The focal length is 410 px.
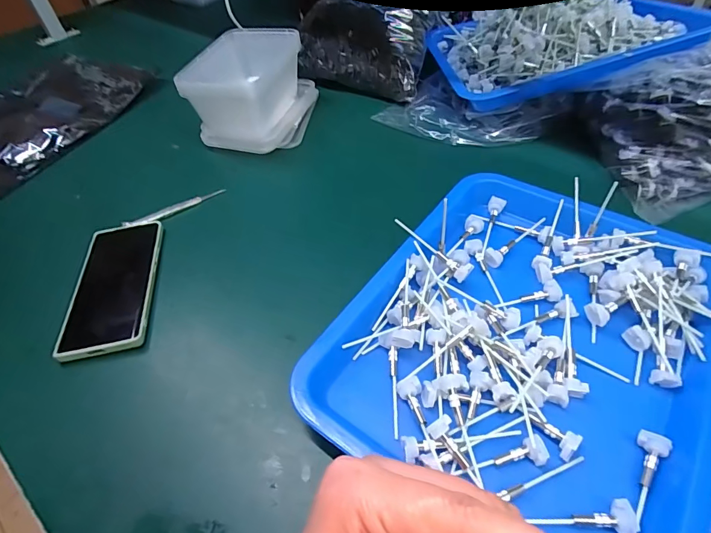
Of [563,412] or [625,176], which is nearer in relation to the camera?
[563,412]

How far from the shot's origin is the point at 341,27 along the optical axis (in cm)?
60.5

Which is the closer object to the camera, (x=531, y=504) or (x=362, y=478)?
(x=362, y=478)

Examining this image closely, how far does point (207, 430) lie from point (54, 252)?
0.848 feet

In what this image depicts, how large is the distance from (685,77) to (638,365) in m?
0.326

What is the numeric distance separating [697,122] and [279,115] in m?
0.479

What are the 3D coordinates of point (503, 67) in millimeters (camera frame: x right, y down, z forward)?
(193, -259, 533)

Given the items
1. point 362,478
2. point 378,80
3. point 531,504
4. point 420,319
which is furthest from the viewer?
point 378,80

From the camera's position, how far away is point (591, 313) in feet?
1.098

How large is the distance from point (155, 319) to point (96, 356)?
0.053 metres

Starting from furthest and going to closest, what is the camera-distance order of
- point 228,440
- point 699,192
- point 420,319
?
point 699,192 → point 420,319 → point 228,440

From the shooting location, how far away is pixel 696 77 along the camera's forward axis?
42.8 cm

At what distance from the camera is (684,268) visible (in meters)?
0.352

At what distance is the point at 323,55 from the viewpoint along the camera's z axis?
2.050 feet

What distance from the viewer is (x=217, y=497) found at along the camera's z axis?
278mm

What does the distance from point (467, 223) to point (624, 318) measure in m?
0.161

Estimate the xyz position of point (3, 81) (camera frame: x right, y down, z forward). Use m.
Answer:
(-0.623, -0.328, 0.722)

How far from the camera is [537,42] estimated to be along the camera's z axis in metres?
0.516

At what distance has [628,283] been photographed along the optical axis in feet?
1.111

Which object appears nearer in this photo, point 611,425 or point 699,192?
point 611,425

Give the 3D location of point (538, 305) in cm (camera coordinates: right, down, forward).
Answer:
(16.3, 3.5, 36.2)

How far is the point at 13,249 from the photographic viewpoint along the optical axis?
0.398m

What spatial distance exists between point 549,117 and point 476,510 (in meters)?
0.540
